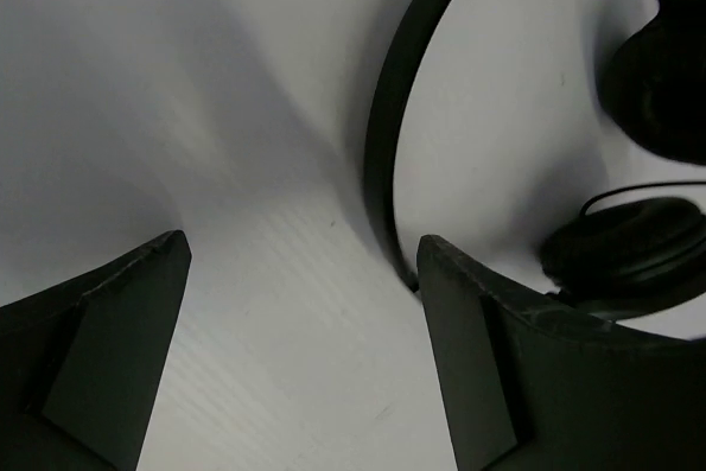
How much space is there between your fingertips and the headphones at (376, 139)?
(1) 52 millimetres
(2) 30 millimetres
1
